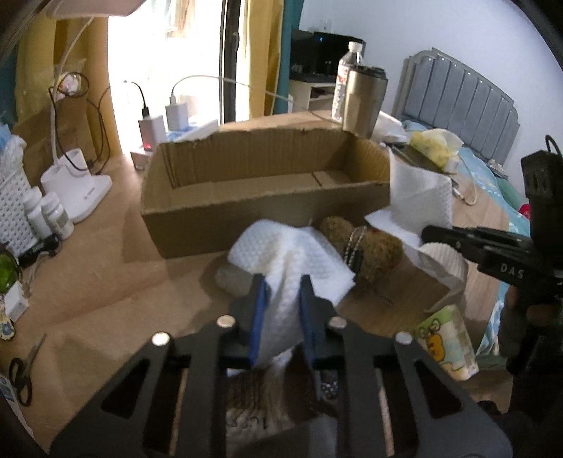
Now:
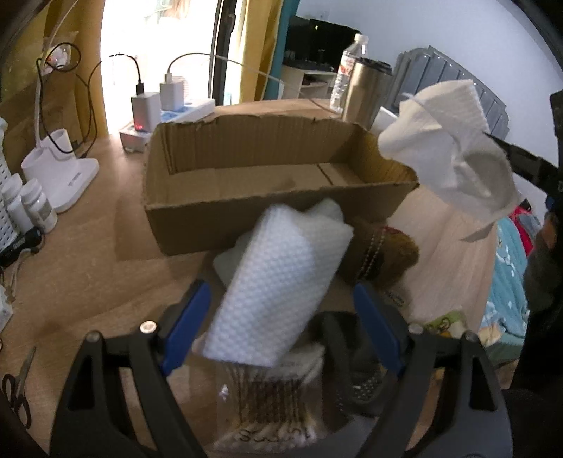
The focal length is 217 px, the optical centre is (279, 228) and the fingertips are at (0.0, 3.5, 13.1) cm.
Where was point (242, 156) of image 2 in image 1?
[238, 169]
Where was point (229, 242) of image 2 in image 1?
[224, 246]
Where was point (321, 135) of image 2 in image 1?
[313, 144]
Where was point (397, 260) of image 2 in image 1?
[378, 256]
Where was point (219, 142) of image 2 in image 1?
[214, 157]
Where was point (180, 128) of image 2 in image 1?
[178, 146]
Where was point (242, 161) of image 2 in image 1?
[238, 174]
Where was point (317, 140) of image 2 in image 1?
[309, 149]
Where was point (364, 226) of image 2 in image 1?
[344, 224]
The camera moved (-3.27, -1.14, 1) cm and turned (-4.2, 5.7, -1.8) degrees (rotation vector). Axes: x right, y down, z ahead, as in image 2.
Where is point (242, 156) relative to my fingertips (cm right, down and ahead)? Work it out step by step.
Same point in image 1: (238, 169)
Lens distortion: small
Without the rotation = (238, 169) rotated by (4.2, -5.7, 1.8) degrees = (216, 148)
Disparity in x = 216 - 242 = -26 px
Pixels from centre = 216 - 279 = -63 px
Depth = (focal length * move right - pixels from centre * move ahead) / disparity = (217 * (-3.27) - (-63) * 1) / (-26) = (-709.59 - (-63)) / (-26) = -646.59 / (-26) = 24.9 cm
Right of the camera ~ -4.5 cm
Down from the camera ~ -8.7 cm
From the fingertips = (right, down, depth) - fingertips = (-4.5, -8.7, 24.9) - (0.0, 3.5, 13.1) = (-4.5, -12.2, 11.8) cm
Between the fingers? no
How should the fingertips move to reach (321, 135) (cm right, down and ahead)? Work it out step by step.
Same point in image 1: (313, 144)
Lens distortion: too large to triangulate
Depth by eye ~ 25.7 cm
Right of the camera ~ 5.4 cm
Down from the camera ~ -12.0 cm
From the fingertips = (right, down, depth) - fingertips = (5.4, -12.0, 25.7) - (0.0, 3.5, 13.1) = (5.4, -15.5, 12.6) cm
Between the fingers? no
